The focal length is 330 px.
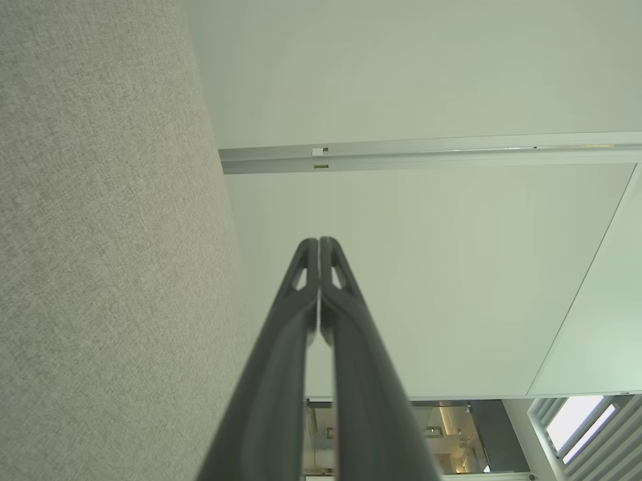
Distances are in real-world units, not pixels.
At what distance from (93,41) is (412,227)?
2.536 ft

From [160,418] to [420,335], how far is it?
37.92 inches

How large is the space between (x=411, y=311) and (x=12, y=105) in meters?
1.024

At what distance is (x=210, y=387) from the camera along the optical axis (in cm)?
35.3

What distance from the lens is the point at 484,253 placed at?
89.1cm

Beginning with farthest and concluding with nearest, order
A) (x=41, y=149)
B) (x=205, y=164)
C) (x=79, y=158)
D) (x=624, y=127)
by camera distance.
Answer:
(x=624, y=127)
(x=205, y=164)
(x=79, y=158)
(x=41, y=149)

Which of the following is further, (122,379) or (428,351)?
(428,351)

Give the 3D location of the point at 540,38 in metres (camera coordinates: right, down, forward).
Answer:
(0.413, -0.380, 0.596)

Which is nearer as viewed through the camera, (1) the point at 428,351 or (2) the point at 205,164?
(2) the point at 205,164

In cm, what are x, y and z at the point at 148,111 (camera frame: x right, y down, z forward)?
(-13.4, -10.0, 24.3)

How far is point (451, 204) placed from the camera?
81.2 cm

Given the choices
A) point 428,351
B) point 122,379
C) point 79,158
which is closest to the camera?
point 79,158

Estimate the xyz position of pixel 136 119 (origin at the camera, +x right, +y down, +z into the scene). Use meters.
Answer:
(-0.134, -0.088, 0.227)

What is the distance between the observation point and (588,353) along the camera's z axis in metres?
1.090

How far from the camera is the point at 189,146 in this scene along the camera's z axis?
31.8cm

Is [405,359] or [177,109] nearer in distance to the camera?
[177,109]

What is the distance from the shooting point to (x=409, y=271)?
0.937m

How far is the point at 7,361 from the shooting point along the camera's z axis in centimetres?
13.9

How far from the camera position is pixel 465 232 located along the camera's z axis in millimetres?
857

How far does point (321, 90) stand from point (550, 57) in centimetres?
44.4

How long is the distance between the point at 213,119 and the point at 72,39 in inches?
22.06

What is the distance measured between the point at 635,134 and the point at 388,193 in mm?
535

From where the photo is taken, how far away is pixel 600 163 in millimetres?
734
